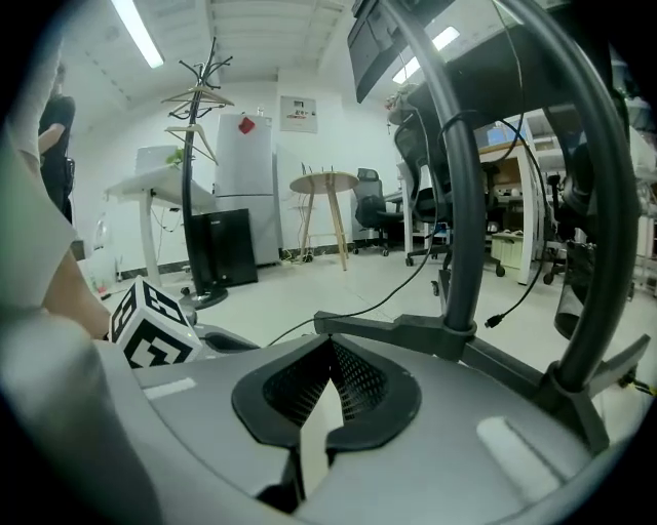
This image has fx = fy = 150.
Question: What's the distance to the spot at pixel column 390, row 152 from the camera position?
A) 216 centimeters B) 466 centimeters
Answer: A

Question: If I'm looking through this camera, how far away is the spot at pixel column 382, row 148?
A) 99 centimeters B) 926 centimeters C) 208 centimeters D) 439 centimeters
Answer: C

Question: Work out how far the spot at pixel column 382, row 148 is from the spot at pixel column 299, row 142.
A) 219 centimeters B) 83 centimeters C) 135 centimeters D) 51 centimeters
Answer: C

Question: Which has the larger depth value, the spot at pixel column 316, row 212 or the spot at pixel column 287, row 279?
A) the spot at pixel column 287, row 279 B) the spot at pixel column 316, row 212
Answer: B

